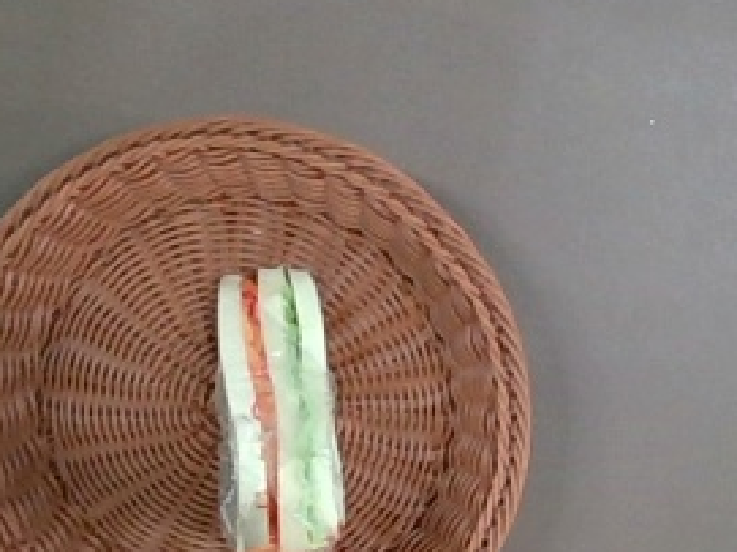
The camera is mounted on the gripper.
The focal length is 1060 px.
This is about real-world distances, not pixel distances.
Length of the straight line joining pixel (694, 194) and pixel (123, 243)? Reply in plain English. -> Pixel (694, 194) and pixel (123, 243) are 11.7 inches apart.
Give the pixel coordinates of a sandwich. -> (284, 411)
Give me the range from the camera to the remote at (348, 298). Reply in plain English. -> I can't see the remote here.
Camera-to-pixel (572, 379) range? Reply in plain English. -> In this image, the depth of pixel (572, 379) is roughly 22.0 inches.
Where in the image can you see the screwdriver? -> I don't see any screwdriver in this image.
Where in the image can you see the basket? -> (61, 539)
